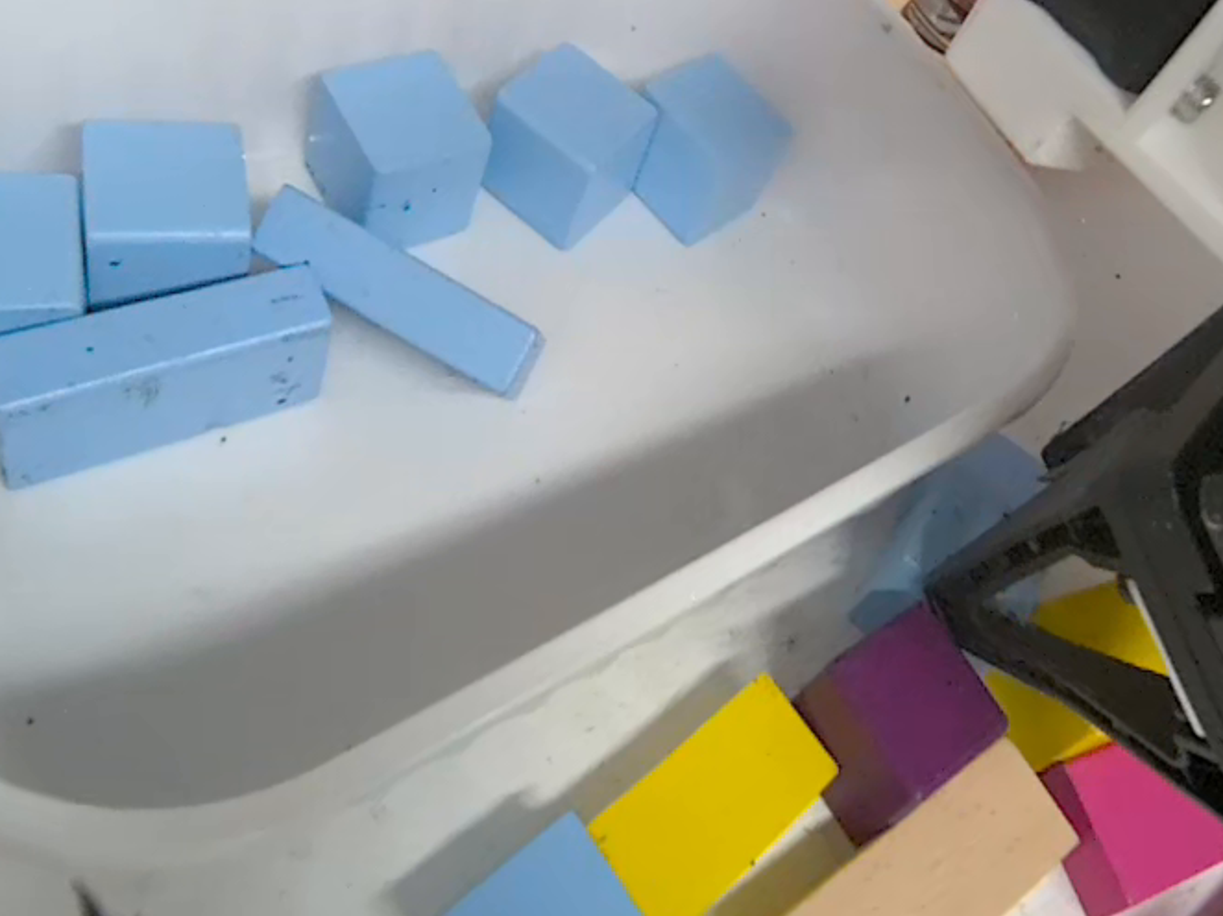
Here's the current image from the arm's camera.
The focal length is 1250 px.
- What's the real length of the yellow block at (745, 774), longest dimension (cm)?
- 4.7cm
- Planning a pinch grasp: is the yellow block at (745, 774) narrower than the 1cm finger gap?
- no
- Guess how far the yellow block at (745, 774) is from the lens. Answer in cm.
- 24.3cm
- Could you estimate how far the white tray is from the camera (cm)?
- 22.7cm
